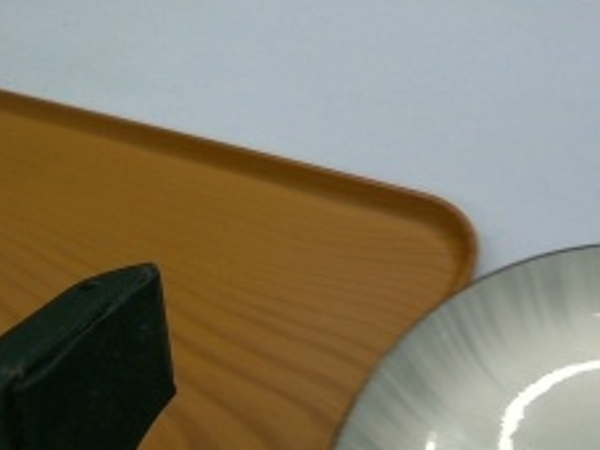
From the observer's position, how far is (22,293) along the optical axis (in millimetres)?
270

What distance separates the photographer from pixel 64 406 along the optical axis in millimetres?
68

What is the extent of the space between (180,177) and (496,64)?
7.41 inches

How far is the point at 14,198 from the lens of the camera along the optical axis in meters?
0.327

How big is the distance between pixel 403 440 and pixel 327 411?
34mm

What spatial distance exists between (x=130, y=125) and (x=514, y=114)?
0.209 metres

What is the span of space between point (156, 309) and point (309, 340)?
127 millimetres

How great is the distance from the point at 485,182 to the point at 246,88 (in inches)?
6.82

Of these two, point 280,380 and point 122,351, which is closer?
point 122,351

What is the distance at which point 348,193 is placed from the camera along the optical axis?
258mm

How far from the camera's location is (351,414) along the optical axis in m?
0.152

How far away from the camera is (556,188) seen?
9.42 inches

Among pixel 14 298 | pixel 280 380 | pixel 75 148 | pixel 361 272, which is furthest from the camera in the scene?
pixel 75 148

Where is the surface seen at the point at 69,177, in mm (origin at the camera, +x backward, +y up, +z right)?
(-331, 24, -120)

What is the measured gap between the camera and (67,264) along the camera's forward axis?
27.7 cm

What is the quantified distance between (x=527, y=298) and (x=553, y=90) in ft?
0.544

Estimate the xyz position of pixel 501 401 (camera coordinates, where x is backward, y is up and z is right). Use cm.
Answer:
(-16.7, -5.5, 6.2)

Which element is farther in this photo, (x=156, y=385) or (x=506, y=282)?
(x=506, y=282)

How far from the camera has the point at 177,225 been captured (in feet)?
0.915

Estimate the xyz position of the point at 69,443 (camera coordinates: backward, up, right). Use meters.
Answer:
(-0.069, -0.025, -0.026)

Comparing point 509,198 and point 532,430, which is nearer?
point 532,430

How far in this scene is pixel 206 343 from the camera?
22.1 centimetres

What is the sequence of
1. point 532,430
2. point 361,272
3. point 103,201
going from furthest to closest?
point 103,201 → point 361,272 → point 532,430
